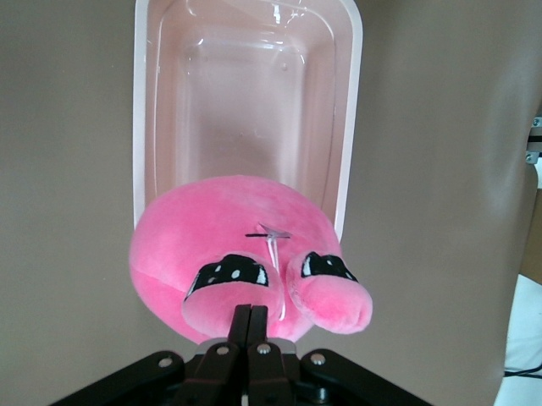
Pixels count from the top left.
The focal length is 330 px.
Does the point at (67, 144) lie beyond 0.7m of the camera? Yes or no?
=> No
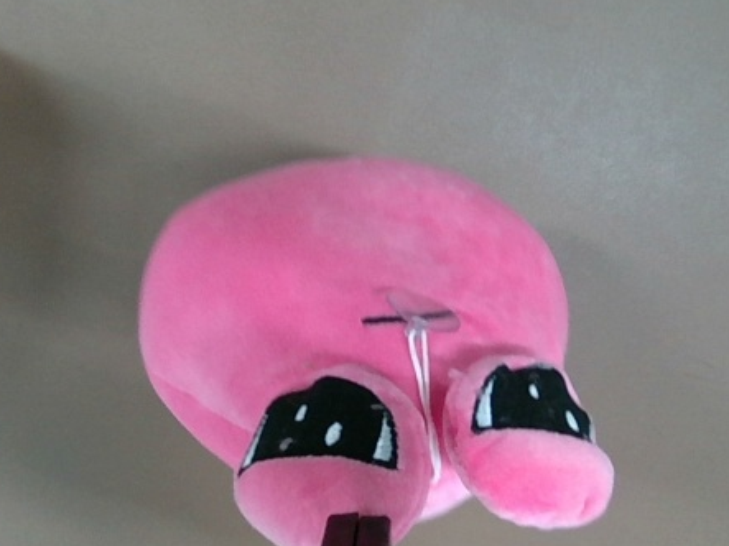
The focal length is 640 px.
Does the point at (9, 398) lie beyond 0.3m of the camera? Yes or no?
=> Yes
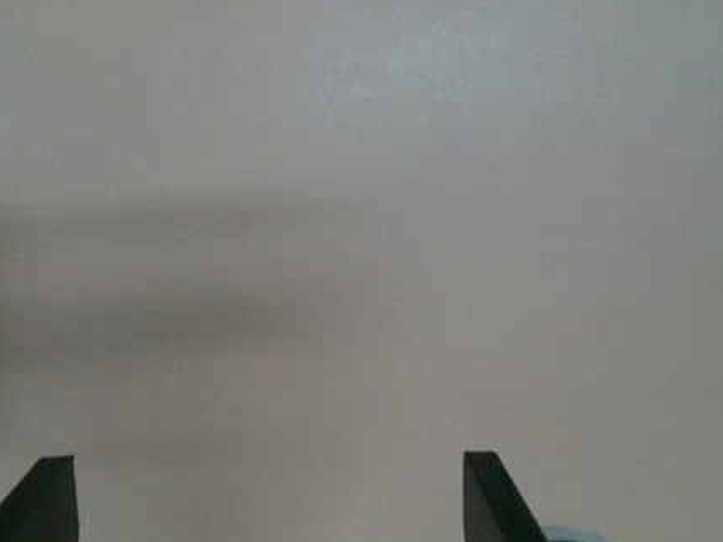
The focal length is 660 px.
Does the point at (296, 408) lie beyond 1m of the camera? Yes or no?
=> No
